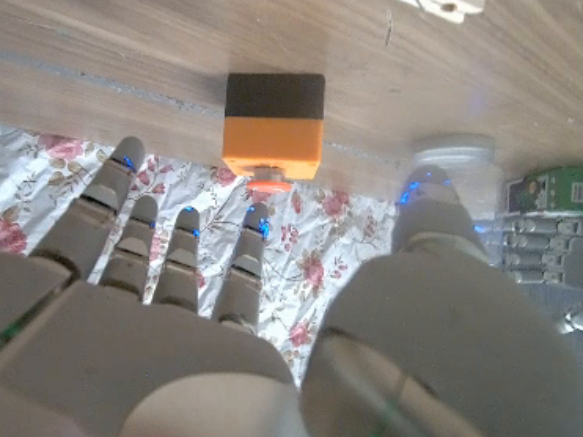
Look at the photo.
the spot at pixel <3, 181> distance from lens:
440 mm.
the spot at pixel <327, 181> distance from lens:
730 mm.
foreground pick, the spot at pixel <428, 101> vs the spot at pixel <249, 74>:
The spot at pixel <249, 74>.
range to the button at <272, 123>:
270 mm.
